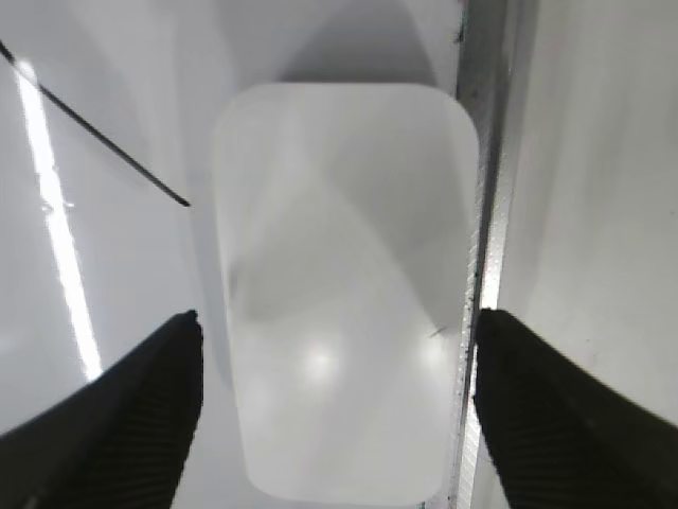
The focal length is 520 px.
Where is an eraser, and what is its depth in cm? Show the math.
Position in the image: (345, 287)
Edge pixels: (226, 290), (464, 296)
Apparent size = √((464 − 226)² + (296 − 290)²) = 238 px
Physical size ≈ 6.4 cm
Depth = focal length × physical size ÷ apparent size = 520 × 6.4 ÷ 238 = 14.0 cm
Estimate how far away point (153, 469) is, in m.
0.09
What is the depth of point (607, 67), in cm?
13.8
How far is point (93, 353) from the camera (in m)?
0.19
